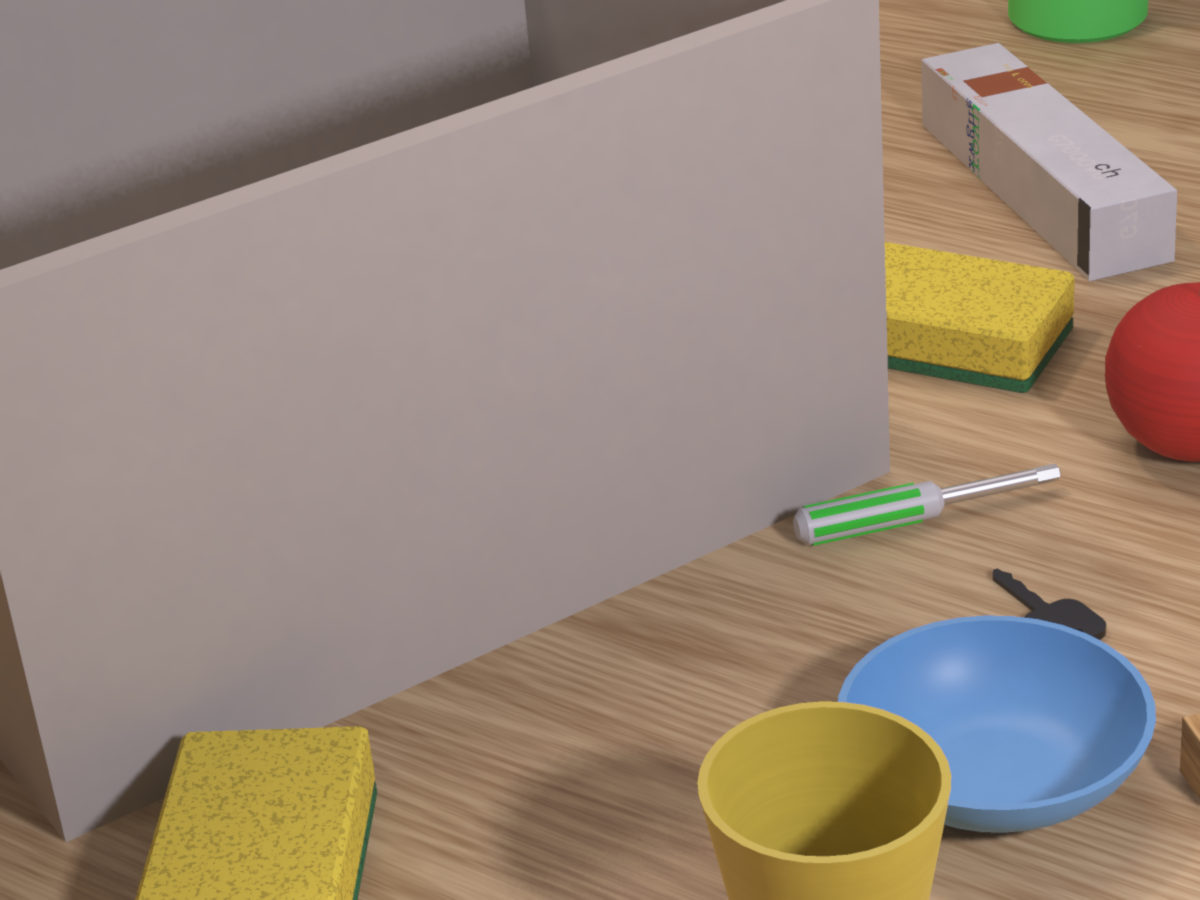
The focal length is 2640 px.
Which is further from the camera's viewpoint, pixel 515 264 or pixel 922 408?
pixel 922 408

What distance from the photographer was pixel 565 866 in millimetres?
922

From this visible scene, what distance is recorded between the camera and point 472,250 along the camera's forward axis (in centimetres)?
94.7

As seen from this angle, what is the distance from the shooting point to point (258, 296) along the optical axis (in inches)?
35.59

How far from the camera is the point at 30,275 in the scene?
85.3cm

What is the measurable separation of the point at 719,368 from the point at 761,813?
22.6cm

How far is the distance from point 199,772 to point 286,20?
37.4 centimetres

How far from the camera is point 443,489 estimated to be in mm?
985

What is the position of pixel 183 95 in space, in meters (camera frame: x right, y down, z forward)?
(-0.180, -0.153, 1.141)

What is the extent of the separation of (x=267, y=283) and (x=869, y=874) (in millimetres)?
288

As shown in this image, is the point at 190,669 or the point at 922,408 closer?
the point at 190,669

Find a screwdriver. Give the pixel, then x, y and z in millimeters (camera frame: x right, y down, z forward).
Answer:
(902, 505), at (123, 23, 1074)

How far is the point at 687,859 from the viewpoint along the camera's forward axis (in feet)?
3.02

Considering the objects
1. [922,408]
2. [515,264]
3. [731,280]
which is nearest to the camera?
[515,264]

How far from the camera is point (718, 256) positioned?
101.4 cm

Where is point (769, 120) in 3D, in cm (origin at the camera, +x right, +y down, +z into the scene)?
(6.4, -12.5, 100.1)

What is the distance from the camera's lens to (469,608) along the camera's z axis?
101.7 centimetres

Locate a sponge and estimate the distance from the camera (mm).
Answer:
(974,317), 1166 mm

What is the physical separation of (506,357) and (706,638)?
5.58 inches
